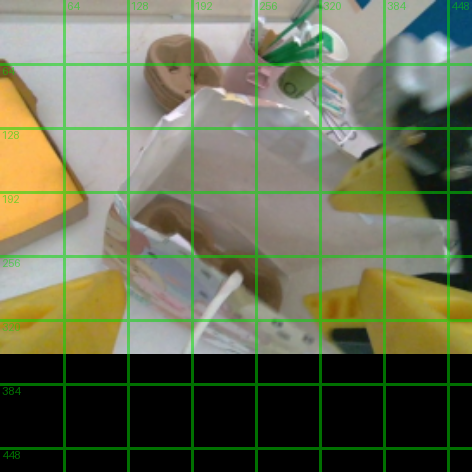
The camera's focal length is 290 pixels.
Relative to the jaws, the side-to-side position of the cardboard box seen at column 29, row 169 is 25cm left.
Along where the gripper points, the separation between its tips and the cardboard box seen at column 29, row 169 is 24cm.
